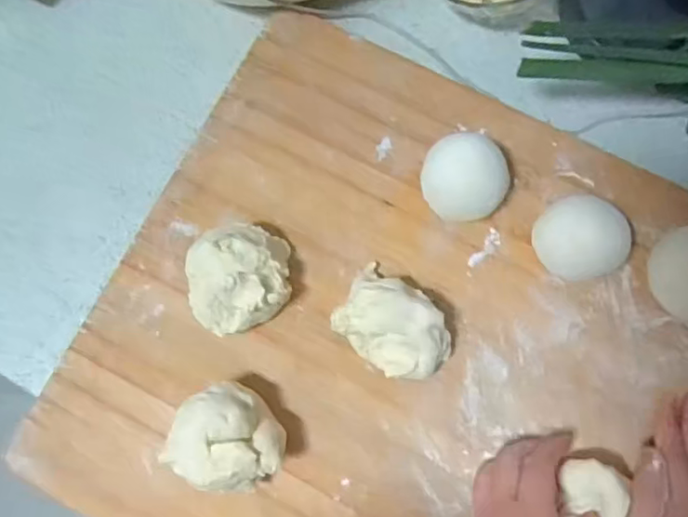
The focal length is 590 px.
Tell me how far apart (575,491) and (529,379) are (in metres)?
0.076

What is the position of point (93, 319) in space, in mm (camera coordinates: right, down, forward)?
(-185, 45, 433)

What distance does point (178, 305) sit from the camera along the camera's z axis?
435 mm

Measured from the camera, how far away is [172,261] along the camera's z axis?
17.38 inches

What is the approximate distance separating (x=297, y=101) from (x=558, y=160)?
0.205 m

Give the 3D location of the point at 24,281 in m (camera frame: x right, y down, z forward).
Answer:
(-0.246, 0.018, 0.453)

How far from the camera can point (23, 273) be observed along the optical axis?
0.453 metres

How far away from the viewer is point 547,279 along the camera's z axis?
0.426 meters

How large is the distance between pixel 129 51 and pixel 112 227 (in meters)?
0.153

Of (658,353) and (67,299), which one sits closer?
(658,353)

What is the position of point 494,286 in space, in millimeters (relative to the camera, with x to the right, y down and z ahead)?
(109, 21, 427)

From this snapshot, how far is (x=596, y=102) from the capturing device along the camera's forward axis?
1.560 ft

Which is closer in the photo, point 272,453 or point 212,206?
point 272,453

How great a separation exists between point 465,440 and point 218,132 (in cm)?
29.4

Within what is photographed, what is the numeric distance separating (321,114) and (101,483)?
0.311 meters

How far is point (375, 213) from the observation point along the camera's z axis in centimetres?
44.2

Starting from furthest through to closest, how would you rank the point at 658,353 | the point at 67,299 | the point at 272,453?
the point at 67,299 > the point at 658,353 > the point at 272,453

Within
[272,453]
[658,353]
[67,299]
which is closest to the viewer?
[272,453]

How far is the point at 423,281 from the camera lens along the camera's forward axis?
43.1cm

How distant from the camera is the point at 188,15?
492 millimetres

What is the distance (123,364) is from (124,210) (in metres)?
0.127

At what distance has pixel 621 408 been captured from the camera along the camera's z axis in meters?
0.410
